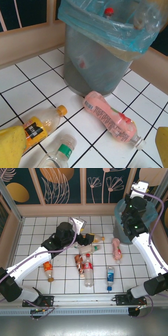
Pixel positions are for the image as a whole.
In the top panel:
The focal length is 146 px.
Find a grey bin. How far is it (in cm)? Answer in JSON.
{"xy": [94, 63], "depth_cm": 39.7}
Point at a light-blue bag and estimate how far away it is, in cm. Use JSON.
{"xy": [118, 29], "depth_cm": 29.2}
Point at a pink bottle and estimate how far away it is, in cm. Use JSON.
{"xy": [113, 118], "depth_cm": 39.5}
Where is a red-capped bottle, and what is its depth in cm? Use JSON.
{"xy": [108, 11], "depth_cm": 48.8}
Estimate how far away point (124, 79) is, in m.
0.615
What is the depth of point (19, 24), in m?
0.504
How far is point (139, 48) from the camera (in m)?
0.327
